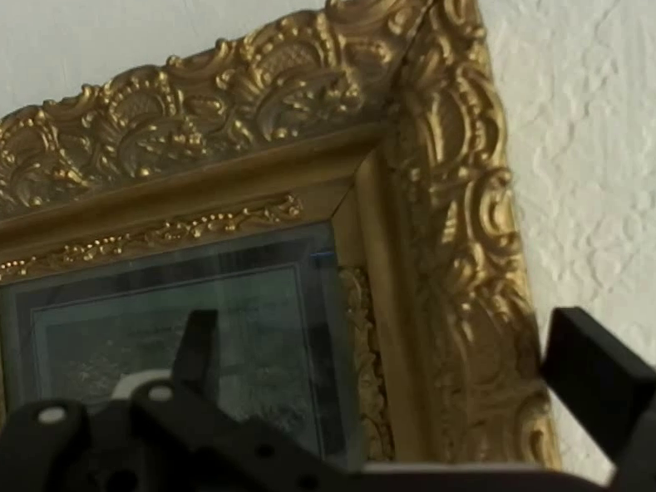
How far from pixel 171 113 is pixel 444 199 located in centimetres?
9.7

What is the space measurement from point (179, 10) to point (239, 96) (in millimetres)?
86

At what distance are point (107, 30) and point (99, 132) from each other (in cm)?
8.3

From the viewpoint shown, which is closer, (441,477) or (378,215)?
(441,477)

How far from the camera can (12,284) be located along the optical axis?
270mm

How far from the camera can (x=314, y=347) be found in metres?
0.224

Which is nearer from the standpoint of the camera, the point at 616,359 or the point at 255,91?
the point at 616,359

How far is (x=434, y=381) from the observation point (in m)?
0.189

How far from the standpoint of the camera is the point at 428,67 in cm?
17.8

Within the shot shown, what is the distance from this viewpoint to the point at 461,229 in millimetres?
173

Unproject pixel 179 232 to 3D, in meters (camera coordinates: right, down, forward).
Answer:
(-0.060, -0.006, 0.240)

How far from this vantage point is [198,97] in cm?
20.2

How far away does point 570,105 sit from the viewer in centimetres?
20.9

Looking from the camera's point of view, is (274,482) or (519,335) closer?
(274,482)

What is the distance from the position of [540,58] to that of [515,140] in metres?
0.028

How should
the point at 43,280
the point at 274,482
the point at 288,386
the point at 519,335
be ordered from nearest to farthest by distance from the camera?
the point at 274,482
the point at 519,335
the point at 288,386
the point at 43,280

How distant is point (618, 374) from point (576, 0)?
13.2 cm

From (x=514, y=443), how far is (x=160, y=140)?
0.149 m

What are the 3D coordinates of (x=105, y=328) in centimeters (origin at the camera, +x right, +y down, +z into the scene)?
(-9.6, 3.6, 25.5)

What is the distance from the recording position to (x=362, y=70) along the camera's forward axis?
0.187 metres

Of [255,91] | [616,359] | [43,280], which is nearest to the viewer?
[616,359]

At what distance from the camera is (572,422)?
20.8 centimetres

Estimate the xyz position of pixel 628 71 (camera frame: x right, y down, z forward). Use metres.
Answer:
(0.095, -0.055, 0.204)
